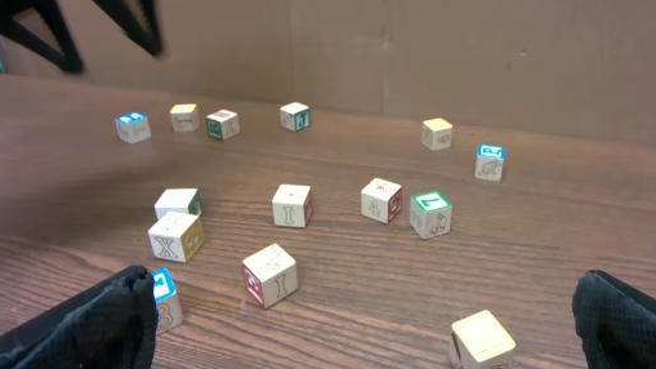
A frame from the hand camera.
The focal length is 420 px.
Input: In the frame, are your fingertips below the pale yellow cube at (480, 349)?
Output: No.
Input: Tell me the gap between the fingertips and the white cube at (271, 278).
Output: About 23.6 centimetres.
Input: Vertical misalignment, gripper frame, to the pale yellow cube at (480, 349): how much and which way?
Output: 15.0 centimetres down.
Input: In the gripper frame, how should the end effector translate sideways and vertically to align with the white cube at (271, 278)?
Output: 7.8 centimetres left; 15.1 centimetres down.
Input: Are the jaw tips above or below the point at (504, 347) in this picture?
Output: Above.
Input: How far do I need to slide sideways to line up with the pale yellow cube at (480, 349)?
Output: 6.3 centimetres right.
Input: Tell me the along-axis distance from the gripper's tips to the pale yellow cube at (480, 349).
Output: About 10.4 centimetres.
